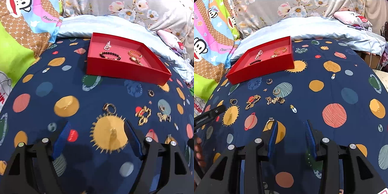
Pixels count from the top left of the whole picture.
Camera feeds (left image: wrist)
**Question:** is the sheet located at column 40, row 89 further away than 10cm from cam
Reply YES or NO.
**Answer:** YES

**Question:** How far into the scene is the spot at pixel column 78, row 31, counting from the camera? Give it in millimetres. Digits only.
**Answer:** 346

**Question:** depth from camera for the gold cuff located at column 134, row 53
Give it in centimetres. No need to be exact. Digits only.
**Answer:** 34

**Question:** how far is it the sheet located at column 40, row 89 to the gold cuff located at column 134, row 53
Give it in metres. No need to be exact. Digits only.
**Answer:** 0.37

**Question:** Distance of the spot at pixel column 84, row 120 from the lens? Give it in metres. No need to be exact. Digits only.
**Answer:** 0.15

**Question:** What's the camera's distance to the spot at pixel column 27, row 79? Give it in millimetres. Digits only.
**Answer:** 186

